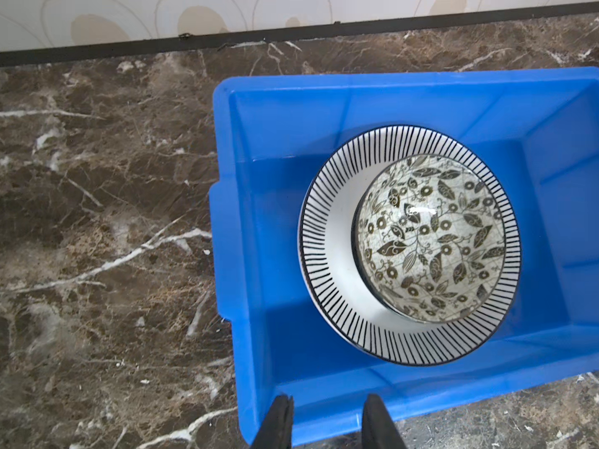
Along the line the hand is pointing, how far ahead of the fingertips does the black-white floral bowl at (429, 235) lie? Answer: About 168 millimetres.
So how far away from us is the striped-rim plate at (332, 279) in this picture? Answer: About 253 millimetres.
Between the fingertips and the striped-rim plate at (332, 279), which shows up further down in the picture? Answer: The fingertips.
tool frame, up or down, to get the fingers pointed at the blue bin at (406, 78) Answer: Up.
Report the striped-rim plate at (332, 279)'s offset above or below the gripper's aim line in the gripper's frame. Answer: 46 millimetres down.
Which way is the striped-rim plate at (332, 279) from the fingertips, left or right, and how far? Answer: 8 millimetres to the right.
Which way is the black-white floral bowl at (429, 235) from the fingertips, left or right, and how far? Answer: 94 millimetres to the right.
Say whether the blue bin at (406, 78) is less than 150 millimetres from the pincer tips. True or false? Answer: False.
